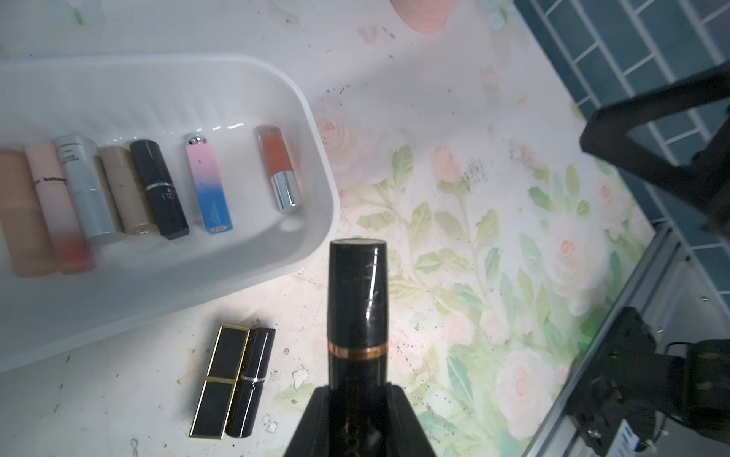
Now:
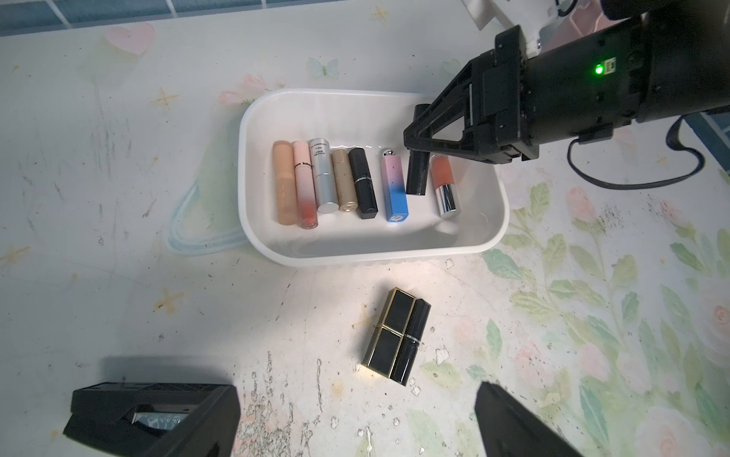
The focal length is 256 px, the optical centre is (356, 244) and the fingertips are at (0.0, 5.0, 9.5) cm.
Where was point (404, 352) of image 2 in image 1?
[242, 398]
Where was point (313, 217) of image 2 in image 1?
[81, 257]
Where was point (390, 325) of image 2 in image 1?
[217, 374]
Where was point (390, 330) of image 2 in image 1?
[218, 381]
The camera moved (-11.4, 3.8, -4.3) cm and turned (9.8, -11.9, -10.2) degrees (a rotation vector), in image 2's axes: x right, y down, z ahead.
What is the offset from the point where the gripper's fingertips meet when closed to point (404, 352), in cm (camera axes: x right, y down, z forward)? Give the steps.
Match in image 1: (242, 398)
Lens distortion: small
Without the rotation = (242, 398) rotated by (-9.8, 11.9, 10.2) degrees = (262, 428)
Shift in x = 262 - 404 = -142 px
Pixels from centre = 262 - 356 = -94 px
Depth = (focal length * move right - pixels from centre * move ahead) / shift = (256 * (-11.4) - (-94) * (-4.3)) / (-142) = (-2918.4 - 404.2) / (-142) = -3322.6 / (-142) = 23.4 cm
Right of the camera: about 4.4 cm
Down from the camera: about 9.2 cm
Offset = (right, down, depth) - fingertips = (4.4, 9.2, 23.4) - (0.0, 5.0, 9.5) = (4.4, 4.2, 13.9) cm
Between the fingers? no
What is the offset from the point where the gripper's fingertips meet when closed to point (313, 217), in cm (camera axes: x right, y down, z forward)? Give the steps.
Match in image 1: (81, 257)
Lens distortion: small
Without the rotation = (81, 257) rotated by (-9.8, 11.9, 10.2) degrees = (172, 258)
Shift in x = 172 - 313 = -141 px
Pixels from centre = 172 - 356 = -184 px
Depth = (focal length * move right - pixels from centre * move ahead) / shift = (256 * (-11.4) - (-184) * (-4.3)) / (-141) = (-2918.4 - 791.2) / (-141) = -3709.6 / (-141) = 26.3 cm
Right of the camera: about -4.5 cm
Down from the camera: about -2.6 cm
Offset = (right, down, depth) - fingertips = (-4.5, -2.6, 26.3) - (0.0, 5.0, 9.5) = (-4.5, -7.6, 16.8) cm
Between the fingers? no
